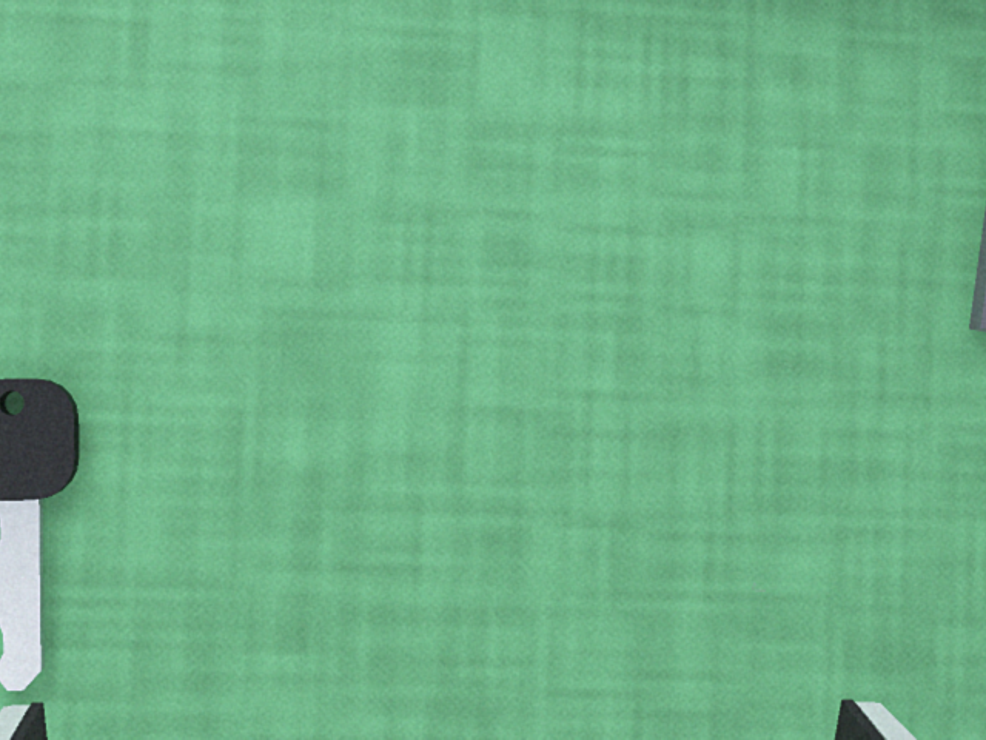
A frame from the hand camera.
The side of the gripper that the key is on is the left.
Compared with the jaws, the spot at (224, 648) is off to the left.
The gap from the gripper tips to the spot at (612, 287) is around 8.0 centimetres.
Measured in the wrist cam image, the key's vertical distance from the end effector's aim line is 1.6 centimetres up.
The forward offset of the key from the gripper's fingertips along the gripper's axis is 3.9 centimetres.
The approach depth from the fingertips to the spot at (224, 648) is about 3.5 centimetres.
